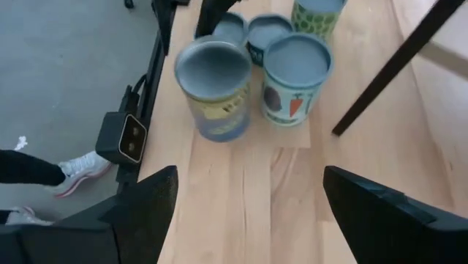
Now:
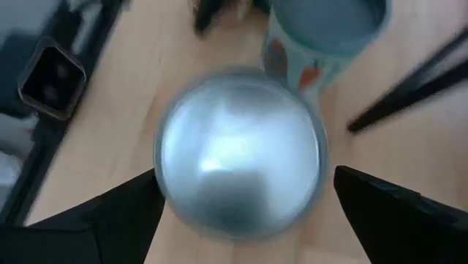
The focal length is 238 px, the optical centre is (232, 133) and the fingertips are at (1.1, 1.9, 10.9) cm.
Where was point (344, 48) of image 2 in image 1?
[312, 83]
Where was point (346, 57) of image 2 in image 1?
[315, 88]
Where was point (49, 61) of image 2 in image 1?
[130, 126]
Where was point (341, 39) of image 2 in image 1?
[308, 78]
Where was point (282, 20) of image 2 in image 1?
[269, 74]
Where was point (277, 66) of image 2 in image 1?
[274, 101]
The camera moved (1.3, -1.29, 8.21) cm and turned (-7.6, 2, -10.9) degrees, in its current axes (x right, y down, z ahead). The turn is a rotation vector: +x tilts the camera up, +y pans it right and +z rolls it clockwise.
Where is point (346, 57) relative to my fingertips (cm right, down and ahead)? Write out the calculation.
In image 1: (315, 88)
Lens distortion: small
Without the rotation = (315, 88) rotated by (7.6, -2, 10.9) degrees = (318, 72)
Shift in x = 318 - 346 = -28 px
Pixels from centre = 318 - 232 = 86 px
Depth = (focal length · move right - pixels from centre · move ahead) / shift = (238 · 1.3 - 86 · 8.21) / (-28) = (309.4 - 706.06) / (-28) = -396.66 / (-28) = 14.2 cm
Right of the camera = (x - centre x) · depth / focal length = (346 - 232) · 14.2 / 238 = 6.8 cm
Down from the camera = (y - centre y) · depth / focal length = (57 - 133) · 14.2 / 238 = -4.5 cm
Offset = (right, down, depth) - fingertips = (6.8, -4.5, 14.2) - (1.1, 1.9, 10.9) = (5.7, -6.4, 3.3) cm
If I closed now, would that point be between the fingertips? no
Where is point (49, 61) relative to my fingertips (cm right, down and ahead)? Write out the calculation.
In image 1: (130, 126)
Lens distortion: small
Without the rotation = (130, 126) rotated by (7.6, -2, 10.9) degrees = (124, 73)
Shift in x = 124 - 49 = 75 px
Pixels from centre = 124 - 232 = -108 px
Depth = (focal length · move right - pixels from centre · move ahead) / shift = (238 · 1.3 - (-108) · 8.21) / 75 = (309.4 - (-886.68)) / 75 = 1196.08 / 75 = 15.9 cm
Right of the camera ≈ -12.4 cm
Down from the camera ≈ -4.9 cm
Offset = (right, down, depth) - fingertips = (-12.4, -4.9, 15.9) - (1.1, 1.9, 10.9) = (-13.5, -6.8, 5.0) cm
If I closed now, would that point be between the fingertips? no
